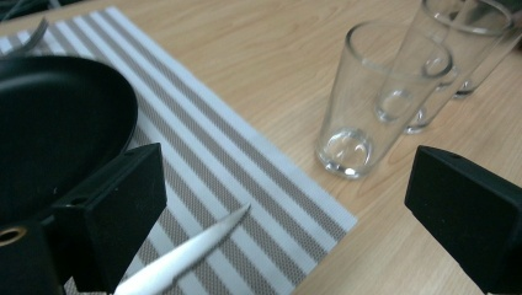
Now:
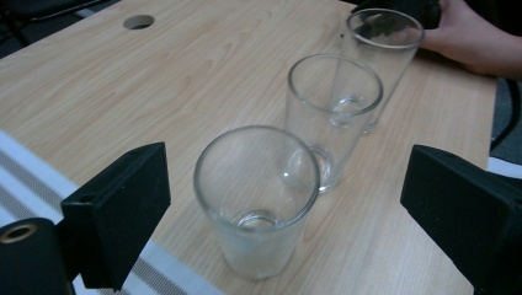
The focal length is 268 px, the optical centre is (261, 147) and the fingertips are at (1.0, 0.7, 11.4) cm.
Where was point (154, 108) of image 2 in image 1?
[265, 41]
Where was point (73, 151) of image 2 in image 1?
[197, 57]
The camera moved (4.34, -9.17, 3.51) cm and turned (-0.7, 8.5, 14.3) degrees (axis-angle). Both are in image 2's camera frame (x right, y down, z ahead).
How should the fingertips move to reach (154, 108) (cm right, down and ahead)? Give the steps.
In image 1: (265, 41)
Lens distortion: small
With the camera's turn undone = (265, 41) rotated by (0.7, -8.5, -14.3) degrees = (198, 43)
Disparity in y = 43 - 108 = -65 px
Pixels from centre = 43 - 147 = -104 px
Depth = (focal length × move down - pixels from centre × move ahead) / disparity = (268 × (-9.17) - (-104) × 3.51) / (-65) = (-2457.56 - (-365.04)) / (-65) = -2092.52 / (-65) = 32.2 cm
Right of the camera = (x - centre x) × depth / focal length = (154 - 261) × 32.2 / 268 = -12.9 cm
Down from the camera = (y - centre y) × depth / focal length = (108 - 147) × 32.2 / 268 = -4.7 cm
Offset = (right, down, depth) - fingertips = (-12.9, -4.7, 32.2) - (1.0, 0.7, 11.4) = (-13.9, -5.4, 20.8) cm
Would closing now pinch that exact spot? no
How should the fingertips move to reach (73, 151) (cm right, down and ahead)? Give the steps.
In image 1: (197, 57)
Lens distortion: small
With the camera's turn undone = (197, 57) rotated by (0.7, -8.5, -14.3) degrees = (131, 73)
Disparity in y = 73 - 151 = -78 px
Pixels from centre = 73 - 147 = -74 px
Depth = (focal length × move down - pixels from centre × move ahead) / disparity = (268 × (-9.17) - (-74) × 3.51) / (-78) = (-2457.56 - (-259.74)) / (-78) = -2197.82 / (-78) = 28.2 cm
Right of the camera ≈ -20.0 cm
Down from the camera ≈ 0.4 cm
Offset = (right, down, depth) - fingertips = (-20.0, 0.4, 28.2) - (1.0, 0.7, 11.4) = (-21.0, -0.3, 16.8) cm
Would closing now pinch that exact spot? no
